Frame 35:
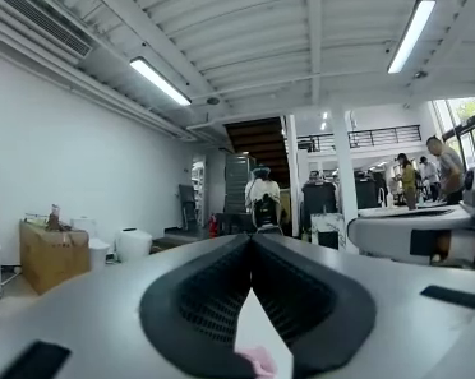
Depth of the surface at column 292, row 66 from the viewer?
227 cm
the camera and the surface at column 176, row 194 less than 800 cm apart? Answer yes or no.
yes
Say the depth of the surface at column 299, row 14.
139 cm
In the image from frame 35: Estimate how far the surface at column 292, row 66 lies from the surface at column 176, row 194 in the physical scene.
374 cm
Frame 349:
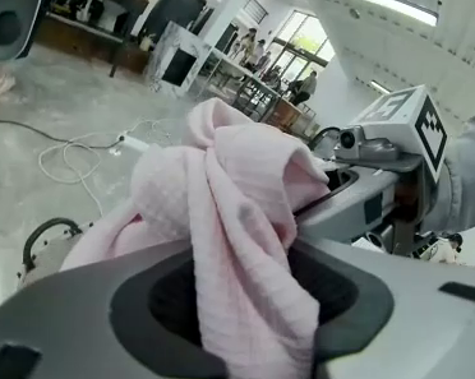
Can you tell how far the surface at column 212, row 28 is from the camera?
199 cm
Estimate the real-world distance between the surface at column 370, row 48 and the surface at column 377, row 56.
27 cm
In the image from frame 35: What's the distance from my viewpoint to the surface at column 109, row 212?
292 cm
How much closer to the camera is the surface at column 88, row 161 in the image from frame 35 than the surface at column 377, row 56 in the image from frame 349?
45 cm
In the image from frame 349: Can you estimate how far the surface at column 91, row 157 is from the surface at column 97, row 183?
18 cm
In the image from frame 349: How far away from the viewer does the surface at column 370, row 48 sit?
288 cm
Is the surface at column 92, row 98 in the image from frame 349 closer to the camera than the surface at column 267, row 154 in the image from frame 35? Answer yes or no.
yes
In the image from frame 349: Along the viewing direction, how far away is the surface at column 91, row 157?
89 cm
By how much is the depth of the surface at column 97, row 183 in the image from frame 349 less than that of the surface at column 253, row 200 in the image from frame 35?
147 cm
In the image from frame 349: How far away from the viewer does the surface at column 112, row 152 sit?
101 cm
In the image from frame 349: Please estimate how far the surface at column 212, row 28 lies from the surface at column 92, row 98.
185 cm
